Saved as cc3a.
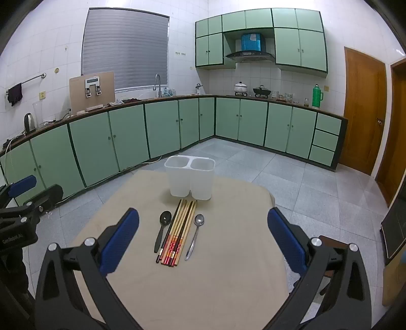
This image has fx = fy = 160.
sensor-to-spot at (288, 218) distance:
1.0 m
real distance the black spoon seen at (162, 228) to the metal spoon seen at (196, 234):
0.1 m
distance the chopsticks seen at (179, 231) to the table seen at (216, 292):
0.2 m
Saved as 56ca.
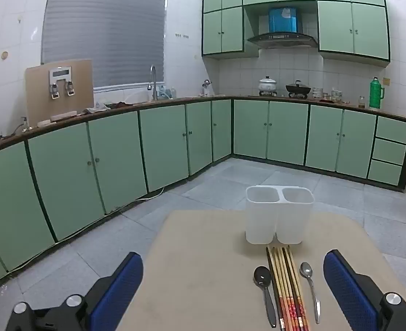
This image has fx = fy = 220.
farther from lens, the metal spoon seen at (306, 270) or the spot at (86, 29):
the spot at (86, 29)
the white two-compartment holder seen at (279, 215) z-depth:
0.5 m
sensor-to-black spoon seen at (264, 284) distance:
0.4 m
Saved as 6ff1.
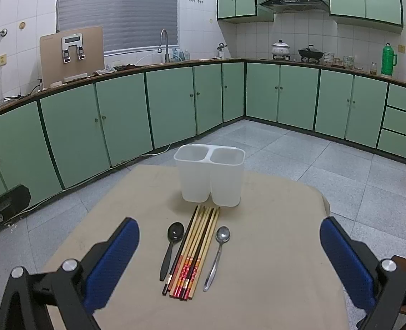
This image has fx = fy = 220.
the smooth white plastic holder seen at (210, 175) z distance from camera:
0.5 m
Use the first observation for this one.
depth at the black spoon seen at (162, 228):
0.4 m
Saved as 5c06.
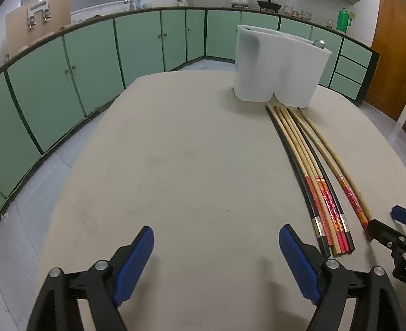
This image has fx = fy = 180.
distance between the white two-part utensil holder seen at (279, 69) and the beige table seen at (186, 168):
0.2 m
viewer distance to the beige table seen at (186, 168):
0.2 m
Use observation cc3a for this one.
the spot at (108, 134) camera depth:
1.3 m
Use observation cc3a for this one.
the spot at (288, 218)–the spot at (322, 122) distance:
1.4 m
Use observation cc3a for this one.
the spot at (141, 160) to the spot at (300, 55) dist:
2.6 m
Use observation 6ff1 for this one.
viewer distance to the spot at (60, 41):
1.2 m
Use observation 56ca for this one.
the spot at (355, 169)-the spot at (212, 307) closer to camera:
the spot at (212, 307)
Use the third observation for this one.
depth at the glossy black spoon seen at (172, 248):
0.4 m
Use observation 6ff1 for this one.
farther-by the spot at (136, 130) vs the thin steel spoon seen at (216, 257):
1.4 m
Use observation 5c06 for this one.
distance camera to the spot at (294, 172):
0.2 m
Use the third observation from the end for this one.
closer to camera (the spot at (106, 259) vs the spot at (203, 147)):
the spot at (106, 259)
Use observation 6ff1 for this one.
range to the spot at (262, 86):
2.4 m
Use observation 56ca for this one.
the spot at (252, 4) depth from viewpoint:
2.2 m
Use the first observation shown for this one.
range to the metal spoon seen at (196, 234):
0.4 m
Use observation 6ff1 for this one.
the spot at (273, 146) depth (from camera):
2.0 m
